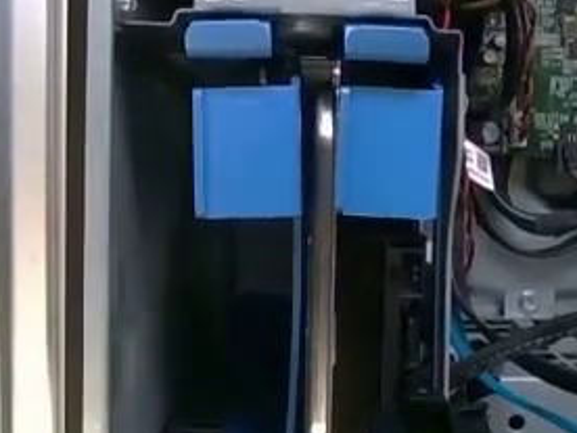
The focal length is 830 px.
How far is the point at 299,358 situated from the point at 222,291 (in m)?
0.133

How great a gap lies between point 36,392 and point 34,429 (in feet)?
0.048

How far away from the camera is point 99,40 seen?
15.5 cm

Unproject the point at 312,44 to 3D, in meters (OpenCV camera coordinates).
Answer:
(0.005, -0.036, 0.171)

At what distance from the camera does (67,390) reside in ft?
0.534

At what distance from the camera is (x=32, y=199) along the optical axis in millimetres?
326

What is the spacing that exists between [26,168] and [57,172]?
1.2 cm

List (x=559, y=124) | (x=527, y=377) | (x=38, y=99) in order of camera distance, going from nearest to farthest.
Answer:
1. (x=527, y=377)
2. (x=559, y=124)
3. (x=38, y=99)

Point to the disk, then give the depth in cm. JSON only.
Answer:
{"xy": [387, 153], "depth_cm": 16.6}

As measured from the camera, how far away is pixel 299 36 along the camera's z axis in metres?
0.170

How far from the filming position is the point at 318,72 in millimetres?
173

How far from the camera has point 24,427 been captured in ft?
1.085

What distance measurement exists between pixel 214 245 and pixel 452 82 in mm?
156

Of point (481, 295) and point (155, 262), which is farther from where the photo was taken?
point (481, 295)

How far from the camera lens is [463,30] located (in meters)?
0.261

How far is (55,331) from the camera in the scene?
1.076 ft

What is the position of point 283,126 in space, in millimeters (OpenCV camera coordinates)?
(-1, -18, 167)

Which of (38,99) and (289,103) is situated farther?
(38,99)
